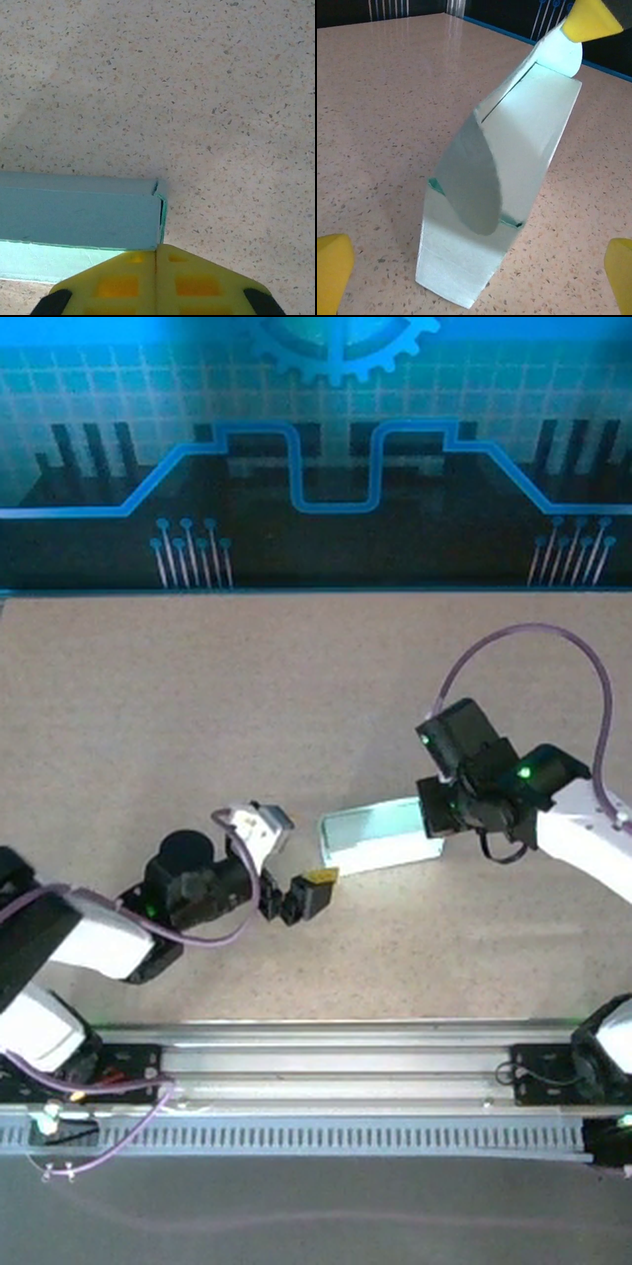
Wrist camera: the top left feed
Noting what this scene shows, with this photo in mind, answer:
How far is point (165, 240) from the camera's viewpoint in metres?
0.226

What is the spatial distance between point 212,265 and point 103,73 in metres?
0.198

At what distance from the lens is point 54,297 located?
6.1cm

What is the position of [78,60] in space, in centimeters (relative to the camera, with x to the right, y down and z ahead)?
(-6.8, -8.3, 23.6)

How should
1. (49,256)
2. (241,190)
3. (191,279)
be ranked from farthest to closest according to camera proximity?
1. (241,190)
2. (49,256)
3. (191,279)

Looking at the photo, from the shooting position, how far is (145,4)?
24.0 cm

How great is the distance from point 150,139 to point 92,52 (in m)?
0.090

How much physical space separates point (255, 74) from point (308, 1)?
0.269 feet

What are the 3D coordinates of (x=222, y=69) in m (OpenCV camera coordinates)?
(0.056, -0.075, 0.237)

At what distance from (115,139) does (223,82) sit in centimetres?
10.3

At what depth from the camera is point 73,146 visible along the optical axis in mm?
231

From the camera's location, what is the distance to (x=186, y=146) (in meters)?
0.232

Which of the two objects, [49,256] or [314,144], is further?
[314,144]

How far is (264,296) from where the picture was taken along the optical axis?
0.200ft

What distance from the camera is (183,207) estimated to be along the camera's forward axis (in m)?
0.228

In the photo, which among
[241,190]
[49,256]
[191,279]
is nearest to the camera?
[191,279]

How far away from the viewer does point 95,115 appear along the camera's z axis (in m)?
0.233

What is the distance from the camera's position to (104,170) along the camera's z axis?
0.229 m

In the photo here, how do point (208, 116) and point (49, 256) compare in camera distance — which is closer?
point (49, 256)

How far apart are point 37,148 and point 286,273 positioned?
228mm

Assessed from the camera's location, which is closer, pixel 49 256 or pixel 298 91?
pixel 49 256

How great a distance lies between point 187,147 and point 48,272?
14.6cm

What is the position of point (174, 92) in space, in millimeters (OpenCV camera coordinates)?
(14, -55, 235)
